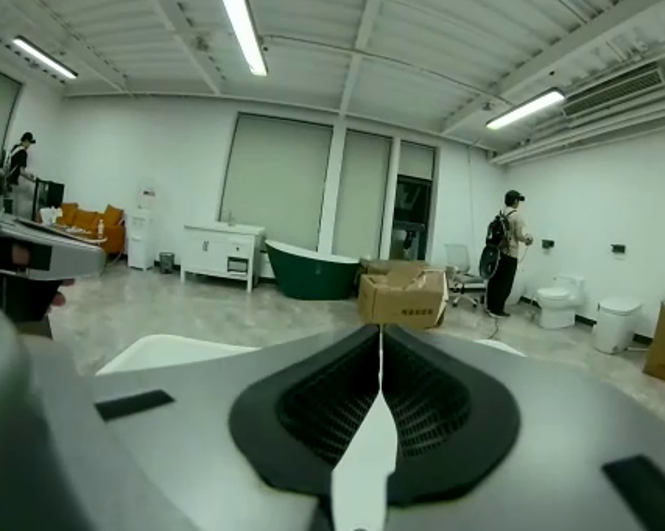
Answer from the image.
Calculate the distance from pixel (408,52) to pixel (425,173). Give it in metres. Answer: It comes to 2.14 metres.
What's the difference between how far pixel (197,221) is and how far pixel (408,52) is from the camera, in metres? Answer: I'd say 1.66 metres.
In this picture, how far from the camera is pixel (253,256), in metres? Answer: Somewhere near 2.97 metres.
